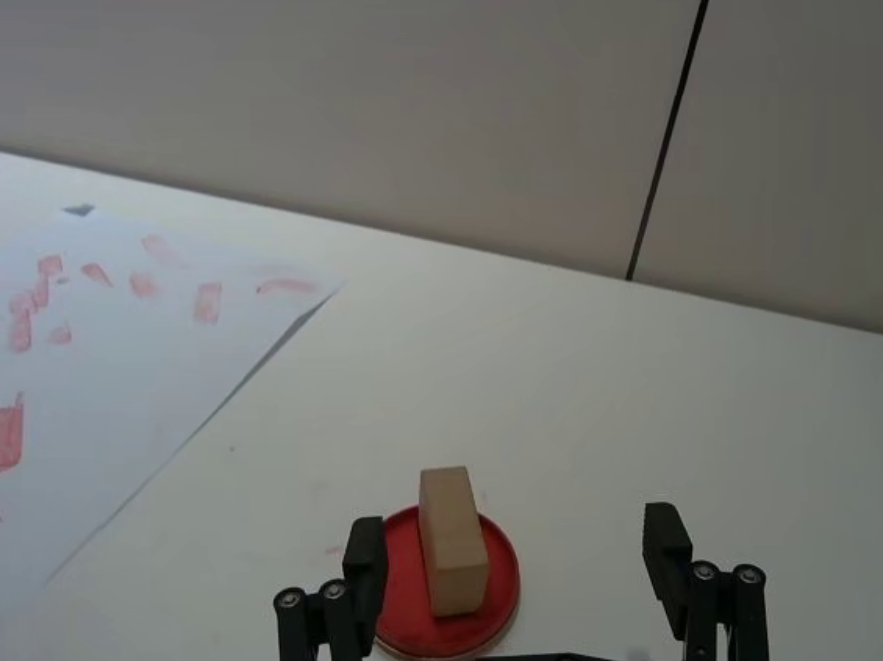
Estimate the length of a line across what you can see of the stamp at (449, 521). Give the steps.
True size ≈ 5.1 cm
Endpoints: (442, 468), (463, 613)
Apparent size = √((463 − 442)² + (613 − 468)²) = 147 px
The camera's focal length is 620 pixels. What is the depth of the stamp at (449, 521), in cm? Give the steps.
Distance = focal length × true size ÷ apparent size = 620 × 5.1 ÷ 147 = 21.5 cm
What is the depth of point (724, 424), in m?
0.33
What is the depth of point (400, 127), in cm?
39.5
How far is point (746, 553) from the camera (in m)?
0.27
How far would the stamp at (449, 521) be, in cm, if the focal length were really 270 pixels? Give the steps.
Distance = focal length × true size ÷ apparent size = 270 × 5.1 ÷ 147 = 9.4 cm
